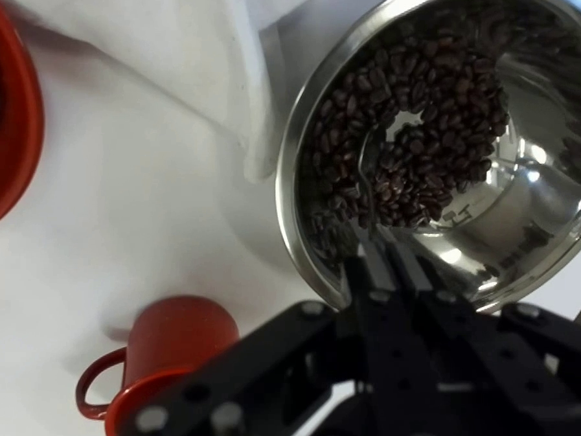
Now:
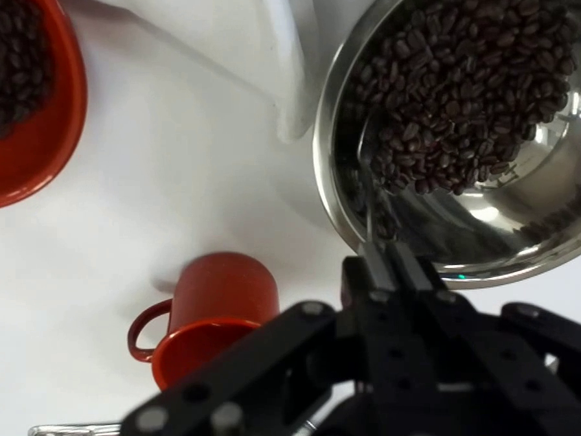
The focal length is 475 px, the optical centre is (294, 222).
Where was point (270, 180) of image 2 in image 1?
[231, 220]
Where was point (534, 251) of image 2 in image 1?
[493, 286]
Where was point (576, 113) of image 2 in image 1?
[523, 157]
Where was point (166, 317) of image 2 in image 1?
[120, 367]
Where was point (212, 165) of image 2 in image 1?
[171, 205]
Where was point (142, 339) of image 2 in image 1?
[92, 393]
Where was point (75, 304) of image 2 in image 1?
[11, 358]
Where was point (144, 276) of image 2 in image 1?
[94, 324]
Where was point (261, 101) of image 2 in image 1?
[224, 140]
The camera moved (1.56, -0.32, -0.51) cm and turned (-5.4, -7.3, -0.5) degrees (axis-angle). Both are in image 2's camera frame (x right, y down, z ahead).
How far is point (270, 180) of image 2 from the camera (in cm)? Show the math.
Same point in image 1: (231, 220)
Lens distortion: small
With the camera's turn undone = (231, 220) rotated by (5.4, 7.3, 0.5) degrees = (292, 175)
Disparity in x = 292 - 270 = 22 px
Pixels from centre = 292 - 294 = -2 px
Depth = (focal length * move right - pixels from centre * move ahead) / disparity = (475 * 1.56 - (-2) * (-0.51)) / 22 = (741 - 1.02) / 22 = 739.98 / 22 = 33.6 cm
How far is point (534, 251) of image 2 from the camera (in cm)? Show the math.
Same point in image 1: (493, 286)
Lens distortion: small
With the camera's turn undone = (493, 286) rotated by (5.4, 7.3, 0.5) degrees = (566, 246)
Disparity in x = 566 - 534 = 32 px
Pixels from centre = 566 - 294 = 272 px
Depth = (focal length * move right - pixels from centre * move ahead) / disparity = (475 * 1.56 - 272 * (-0.51)) / 32 = (741 - (-138.72)) / 32 = 879.72 / 32 = 27.5 cm
